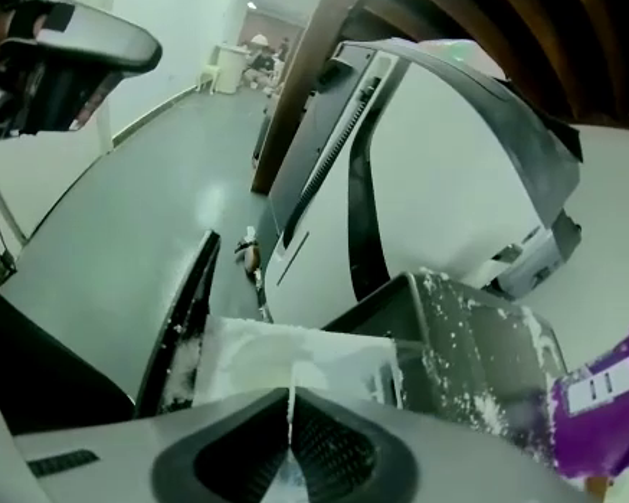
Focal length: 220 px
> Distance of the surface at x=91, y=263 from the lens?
75.8 centimeters
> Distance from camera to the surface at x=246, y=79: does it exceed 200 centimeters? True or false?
True
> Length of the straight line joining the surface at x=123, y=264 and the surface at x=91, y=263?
18.1 centimeters
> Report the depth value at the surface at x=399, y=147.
35.9 centimeters
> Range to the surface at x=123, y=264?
83.3 centimeters
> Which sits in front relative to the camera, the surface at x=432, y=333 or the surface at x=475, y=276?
The surface at x=432, y=333
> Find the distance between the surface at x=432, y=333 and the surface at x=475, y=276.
40.2 centimeters
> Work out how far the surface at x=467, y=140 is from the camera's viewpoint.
27.6 centimeters
